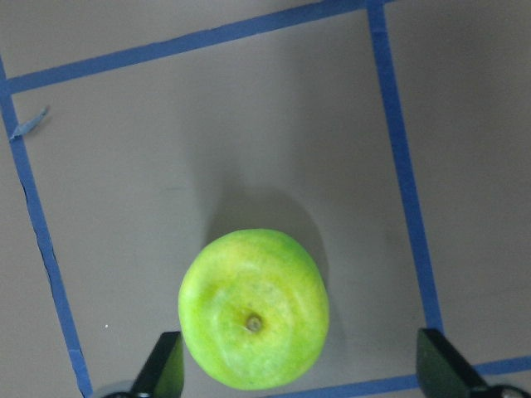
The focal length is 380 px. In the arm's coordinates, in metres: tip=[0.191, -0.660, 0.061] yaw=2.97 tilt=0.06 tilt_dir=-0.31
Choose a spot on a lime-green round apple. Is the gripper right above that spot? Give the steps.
Lime-green round apple: at (253, 300)
Spot straight below the gripper: (296, 312)
Gap right in the picture ~ -0.021 m
Gap up in the picture ~ 0.005 m
Picture right, in the arm's axes = (cos(yaw), sin(yaw)) = (cos(2.97), sin(2.97)) = (-0.985, 0.171)
Picture up, in the arm's axes = (-sin(yaw), cos(yaw)) = (-0.171, -0.985)
Move = gap right * picture right + gap up * picture up = -0.021 * (-0.985, 0.171) + 0.005 * (-0.171, -0.985) = (0.020, -0.009) m
New position = tip + move = (0.191, -0.660) + (0.020, -0.009) = (0.211, -0.669) m
Distance to move = sqrt(0.020**2 + (-0.009)**2) = 0.022 m
Lined up (within 0.02 m)? 0.022 >= 0.02, so no
